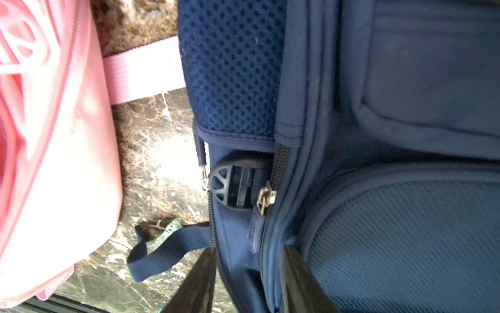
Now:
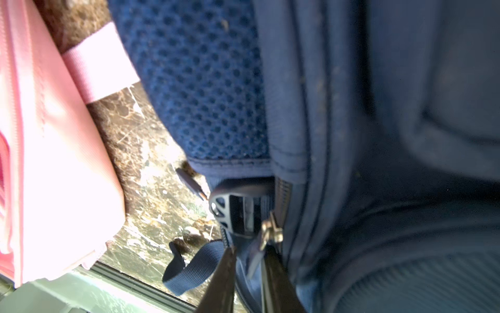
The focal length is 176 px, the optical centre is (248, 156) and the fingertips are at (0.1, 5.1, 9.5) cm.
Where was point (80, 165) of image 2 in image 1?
[96, 163]
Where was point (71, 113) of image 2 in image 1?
[101, 112]
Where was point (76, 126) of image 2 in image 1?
[103, 125]
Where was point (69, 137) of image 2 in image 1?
[94, 135]
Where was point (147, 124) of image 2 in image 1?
[173, 126]
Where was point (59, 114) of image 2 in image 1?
[92, 112]
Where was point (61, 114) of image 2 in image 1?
[94, 112]
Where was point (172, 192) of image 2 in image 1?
[181, 194]
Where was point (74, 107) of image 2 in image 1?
[105, 106]
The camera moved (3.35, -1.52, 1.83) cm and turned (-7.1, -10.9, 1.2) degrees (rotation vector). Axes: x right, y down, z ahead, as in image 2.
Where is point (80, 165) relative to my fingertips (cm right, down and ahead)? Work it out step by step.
Same point in image 1: (96, 163)
Lens distortion: small
With the camera's turn undone = (96, 163) rotated by (7.1, 10.9, -1.2) degrees = (146, 144)
Shift in x = 146 - 80 = 66 px
Pixels from centre = 146 - 248 = -102 px
Depth = (focal length * move right - pixels from centre * move ahead) / shift = (176 * 3.35 - (-102) * 1.83) / 66 = (589.6 - (-186.66)) / 66 = 776.26 / 66 = 11.8 cm
Right of the camera = (x - centre x) * depth / focal length = (80 - 248) * 11.8 / 176 = -11.3 cm
Down from the camera = (y - centre y) * depth / focal length = (165 - 156) * 11.8 / 176 = 0.6 cm
From the fingertips = (right, down, depth) - fingertips = (-11.3, 0.6, 11.8) - (0.1, 5.1, 9.5) = (-11.4, -4.5, 2.3) cm
If I closed now, would that point be between the fingertips? no
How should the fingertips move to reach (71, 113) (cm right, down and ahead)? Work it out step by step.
Same point in image 1: (101, 112)
Lens distortion: small
With the camera's turn undone = (101, 112) rotated by (7.1, 10.9, -1.2) degrees = (146, 98)
Shift in x = 146 - 71 = 75 px
Pixels from centre = 146 - 248 = -102 px
Depth = (focal length * move right - pixels from centre * move ahead) / shift = (176 * 3.35 - (-102) * 1.83) / 75 = (589.6 - (-186.66)) / 75 = 776.26 / 75 = 10.4 cm
Right of the camera = (x - centre x) * depth / focal length = (71 - 248) * 10.4 / 176 = -10.5 cm
Down from the camera = (y - centre y) * depth / focal length = (113 - 156) * 10.4 / 176 = -2.5 cm
From the fingertips = (right, down, depth) - fingertips = (-10.5, -2.5, 10.4) - (0.1, 5.1, 9.5) = (-10.6, -7.6, 0.9) cm
If I closed now, would that point be between the fingertips? no
